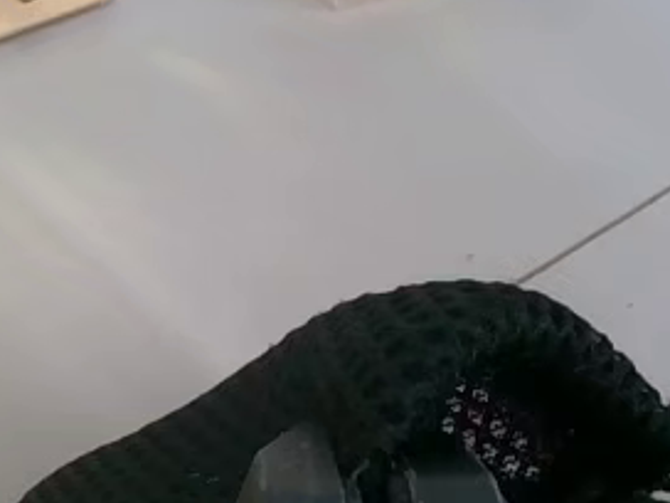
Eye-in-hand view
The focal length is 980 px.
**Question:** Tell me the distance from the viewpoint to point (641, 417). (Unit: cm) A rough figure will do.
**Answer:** 11 cm

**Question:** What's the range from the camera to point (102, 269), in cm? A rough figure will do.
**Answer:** 27 cm

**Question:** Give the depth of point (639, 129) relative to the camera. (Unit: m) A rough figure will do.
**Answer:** 0.36 m

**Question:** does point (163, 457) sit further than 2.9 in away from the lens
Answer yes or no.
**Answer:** yes

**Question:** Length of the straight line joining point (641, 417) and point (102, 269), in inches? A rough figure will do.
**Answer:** 7 in

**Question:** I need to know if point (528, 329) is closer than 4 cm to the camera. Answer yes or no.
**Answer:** no

